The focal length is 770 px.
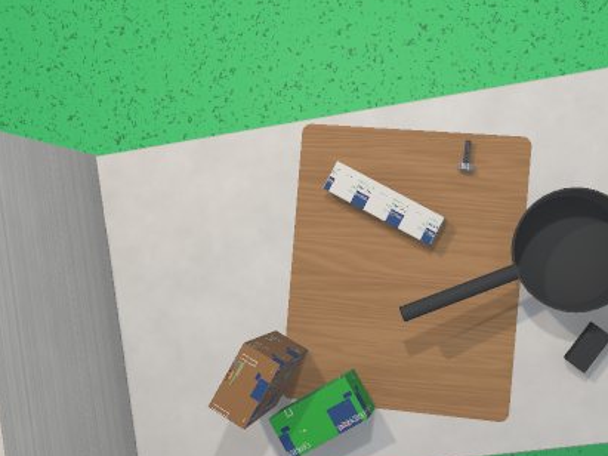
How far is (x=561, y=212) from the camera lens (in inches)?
43.42

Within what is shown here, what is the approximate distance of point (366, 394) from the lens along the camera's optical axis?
1.151m

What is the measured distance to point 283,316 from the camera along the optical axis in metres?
1.199

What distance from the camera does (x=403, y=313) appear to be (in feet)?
3.383

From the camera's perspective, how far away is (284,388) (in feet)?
3.877

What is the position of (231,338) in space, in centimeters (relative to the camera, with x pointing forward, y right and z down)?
(121.7, -11.2, 17.4)

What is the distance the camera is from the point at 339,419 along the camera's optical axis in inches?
43.03

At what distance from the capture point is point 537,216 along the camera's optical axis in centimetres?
111.0

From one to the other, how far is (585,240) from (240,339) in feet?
1.793

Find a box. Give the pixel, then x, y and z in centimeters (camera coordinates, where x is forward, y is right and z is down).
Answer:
(323, 415), at (109.9, 2.8, 27.0)

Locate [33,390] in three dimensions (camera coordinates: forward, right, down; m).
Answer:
(1.045, -0.355, 0.215)

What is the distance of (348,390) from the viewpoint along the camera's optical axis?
1091mm
